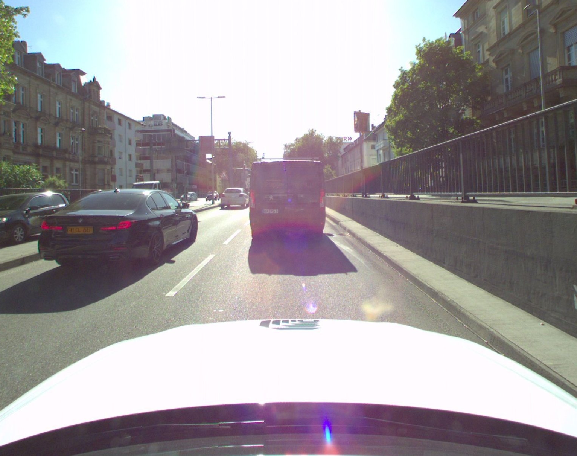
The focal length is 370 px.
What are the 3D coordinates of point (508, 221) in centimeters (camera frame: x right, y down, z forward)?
(241, -8, 404)

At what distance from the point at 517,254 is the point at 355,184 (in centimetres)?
1101

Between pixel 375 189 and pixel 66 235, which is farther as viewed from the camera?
pixel 375 189

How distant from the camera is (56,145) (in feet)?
142

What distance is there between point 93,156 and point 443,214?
175 ft

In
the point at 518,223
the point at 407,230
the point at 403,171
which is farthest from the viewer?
the point at 403,171

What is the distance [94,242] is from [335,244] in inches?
223

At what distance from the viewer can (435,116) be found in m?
25.4

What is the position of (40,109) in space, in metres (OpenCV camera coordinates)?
(-28.85, -13.56, 40.78)

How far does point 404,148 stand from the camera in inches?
1399

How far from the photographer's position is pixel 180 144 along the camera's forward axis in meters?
38.6

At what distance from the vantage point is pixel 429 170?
7009 millimetres

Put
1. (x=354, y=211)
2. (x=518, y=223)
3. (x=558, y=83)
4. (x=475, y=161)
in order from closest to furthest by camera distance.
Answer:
1. (x=518, y=223)
2. (x=475, y=161)
3. (x=354, y=211)
4. (x=558, y=83)

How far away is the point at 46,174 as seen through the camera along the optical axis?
135ft

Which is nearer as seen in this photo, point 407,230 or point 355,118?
point 407,230

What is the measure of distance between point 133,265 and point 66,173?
45.6m

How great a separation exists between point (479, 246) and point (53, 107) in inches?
1964

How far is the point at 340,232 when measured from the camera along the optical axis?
37.9 ft

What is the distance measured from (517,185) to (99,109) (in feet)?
192

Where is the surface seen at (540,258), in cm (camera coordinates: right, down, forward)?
(244, 28, 362)

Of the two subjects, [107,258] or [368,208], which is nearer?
[107,258]

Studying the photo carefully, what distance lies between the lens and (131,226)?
19.0 feet

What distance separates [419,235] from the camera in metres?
6.87
